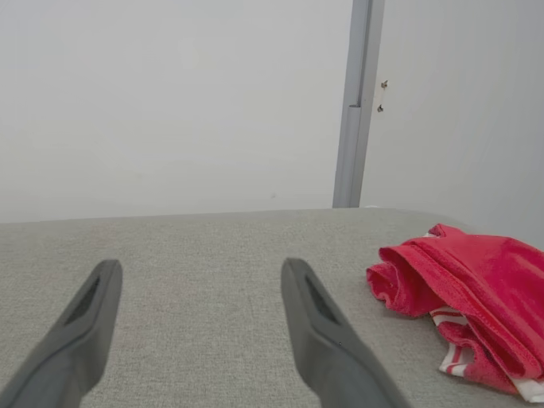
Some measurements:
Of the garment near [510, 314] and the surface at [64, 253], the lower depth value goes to the garment near [510, 314].
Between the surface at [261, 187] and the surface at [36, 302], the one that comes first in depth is the surface at [36, 302].
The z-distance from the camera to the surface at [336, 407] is 7 centimetres.
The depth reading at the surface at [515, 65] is 75 centimetres.
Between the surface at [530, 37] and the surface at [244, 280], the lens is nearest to the surface at [244, 280].
